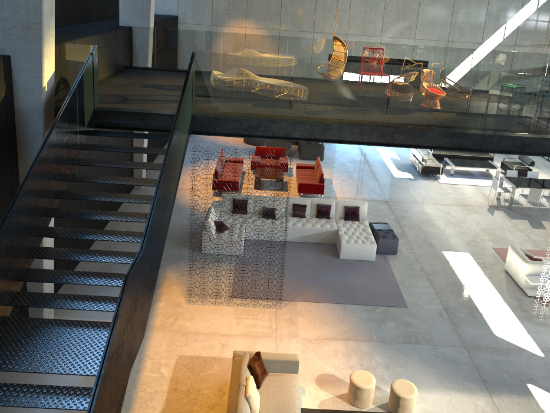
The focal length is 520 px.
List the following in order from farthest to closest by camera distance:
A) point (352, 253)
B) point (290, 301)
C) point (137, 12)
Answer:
1. point (137, 12)
2. point (352, 253)
3. point (290, 301)

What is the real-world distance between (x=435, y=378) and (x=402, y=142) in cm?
403

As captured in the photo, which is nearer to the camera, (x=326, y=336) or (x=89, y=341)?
(x=89, y=341)

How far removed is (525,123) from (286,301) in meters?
6.27

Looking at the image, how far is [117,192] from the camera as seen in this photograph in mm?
14128

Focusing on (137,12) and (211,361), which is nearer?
(211,361)

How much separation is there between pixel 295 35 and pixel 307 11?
1073mm

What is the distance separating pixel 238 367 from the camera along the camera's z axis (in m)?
8.16

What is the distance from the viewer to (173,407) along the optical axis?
8.20 meters

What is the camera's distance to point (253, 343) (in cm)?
966

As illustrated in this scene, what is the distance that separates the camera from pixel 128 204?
14.8 meters

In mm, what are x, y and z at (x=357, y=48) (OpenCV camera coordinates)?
(4254, -8072, 25760)

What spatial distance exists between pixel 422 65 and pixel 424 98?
518 inches

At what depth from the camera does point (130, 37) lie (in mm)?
27202

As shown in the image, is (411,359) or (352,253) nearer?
(411,359)

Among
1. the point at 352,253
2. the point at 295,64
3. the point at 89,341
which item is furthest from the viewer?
the point at 295,64

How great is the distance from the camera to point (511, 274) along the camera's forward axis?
12.4 m

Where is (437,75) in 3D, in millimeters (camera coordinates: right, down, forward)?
(6756, -5429, 20950)

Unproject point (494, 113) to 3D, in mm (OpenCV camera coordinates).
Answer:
(4917, -2063, 11349)

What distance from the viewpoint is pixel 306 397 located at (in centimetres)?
856

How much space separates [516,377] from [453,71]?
14.5 m

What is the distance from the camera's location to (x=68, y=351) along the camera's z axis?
6247 mm

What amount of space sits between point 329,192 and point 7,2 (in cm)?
1121
